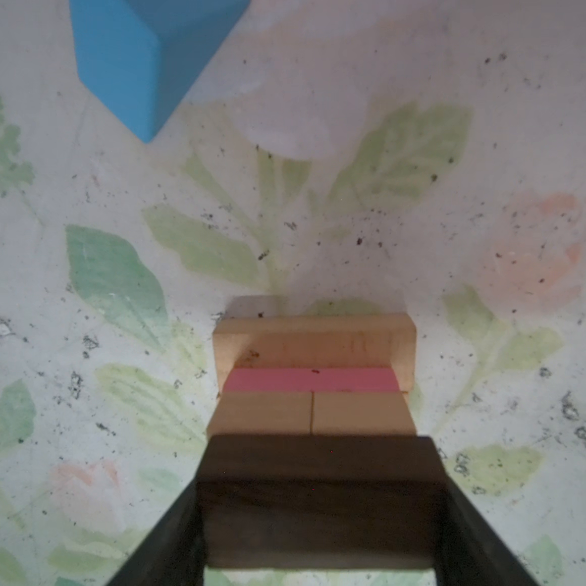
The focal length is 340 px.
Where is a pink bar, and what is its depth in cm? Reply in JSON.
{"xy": [285, 378], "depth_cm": 11.8}
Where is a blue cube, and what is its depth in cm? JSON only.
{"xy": [151, 29], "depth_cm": 8.5}
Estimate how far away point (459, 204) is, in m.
0.123
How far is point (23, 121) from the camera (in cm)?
11.6
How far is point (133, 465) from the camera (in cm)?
15.9
